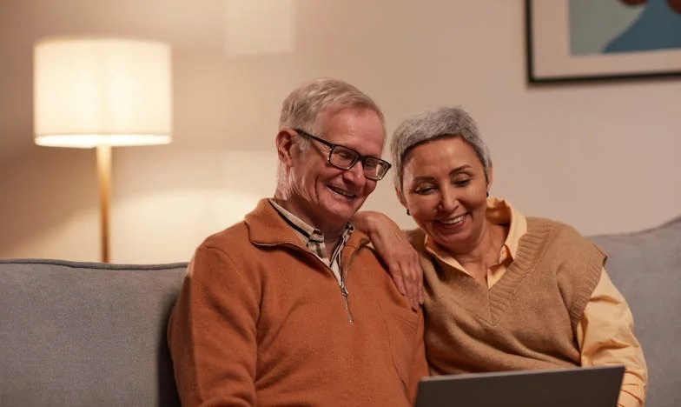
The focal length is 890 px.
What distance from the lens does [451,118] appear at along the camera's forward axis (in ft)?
6.68

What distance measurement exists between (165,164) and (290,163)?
1.20 meters

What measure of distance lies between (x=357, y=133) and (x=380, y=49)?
1.17 meters

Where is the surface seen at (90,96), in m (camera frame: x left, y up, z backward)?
(0.73, 0.31, -2.62)

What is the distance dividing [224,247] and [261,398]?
0.30 meters

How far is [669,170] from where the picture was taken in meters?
2.93

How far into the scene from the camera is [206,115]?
2998mm

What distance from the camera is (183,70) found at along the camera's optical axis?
3002mm

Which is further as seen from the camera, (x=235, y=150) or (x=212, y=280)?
(x=235, y=150)

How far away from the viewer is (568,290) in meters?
1.99

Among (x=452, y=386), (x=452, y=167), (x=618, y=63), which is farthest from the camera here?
(x=618, y=63)

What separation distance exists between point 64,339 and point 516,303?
96cm

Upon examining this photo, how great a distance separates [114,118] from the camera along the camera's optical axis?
8.62ft

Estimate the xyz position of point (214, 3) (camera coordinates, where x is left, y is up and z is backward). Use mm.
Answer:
(418, 667, -2982)

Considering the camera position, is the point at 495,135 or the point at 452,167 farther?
the point at 495,135

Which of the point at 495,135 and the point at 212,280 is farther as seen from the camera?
the point at 495,135

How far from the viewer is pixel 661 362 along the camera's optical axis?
85.7 inches

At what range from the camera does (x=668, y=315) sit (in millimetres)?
2225

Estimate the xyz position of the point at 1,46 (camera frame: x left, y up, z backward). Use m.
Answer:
(1.15, 0.53, -3.04)

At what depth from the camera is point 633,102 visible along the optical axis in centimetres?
293

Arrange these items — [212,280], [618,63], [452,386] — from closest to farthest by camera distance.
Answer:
[452,386], [212,280], [618,63]

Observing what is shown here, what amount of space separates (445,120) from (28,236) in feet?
5.56

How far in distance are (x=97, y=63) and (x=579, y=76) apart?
1.52m
